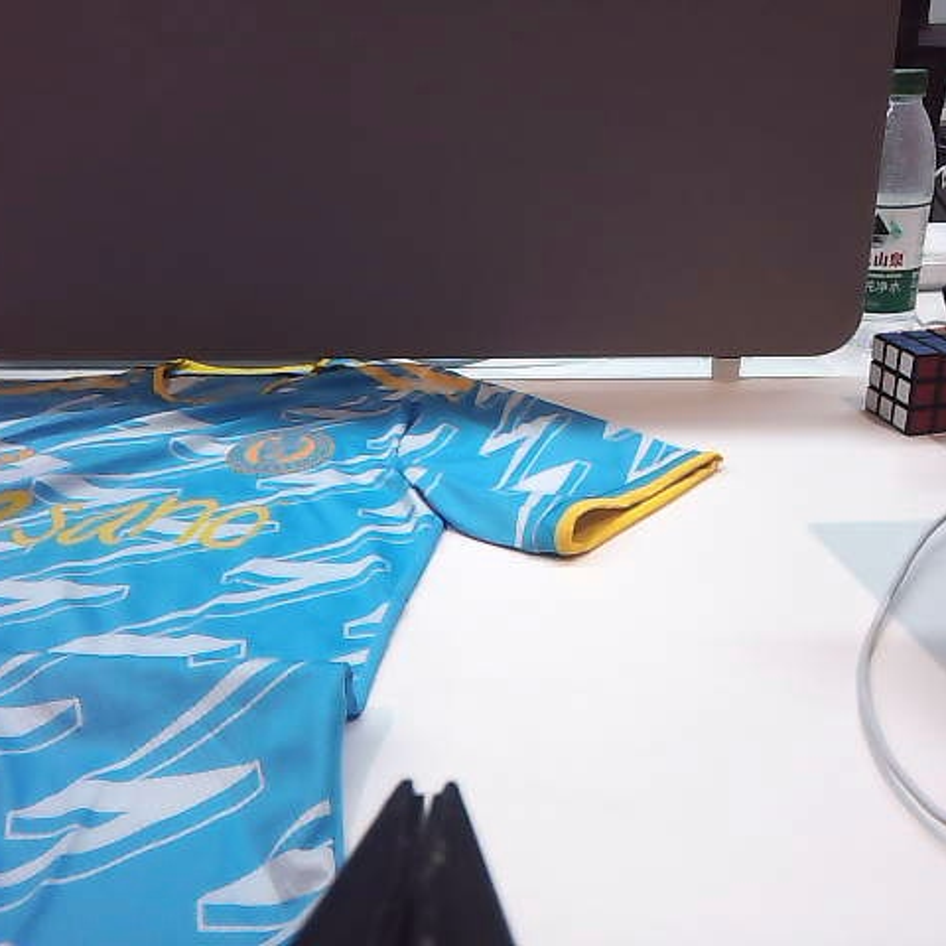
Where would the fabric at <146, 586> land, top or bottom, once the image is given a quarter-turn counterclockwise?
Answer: bottom
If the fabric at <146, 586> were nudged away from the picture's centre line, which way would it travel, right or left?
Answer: left
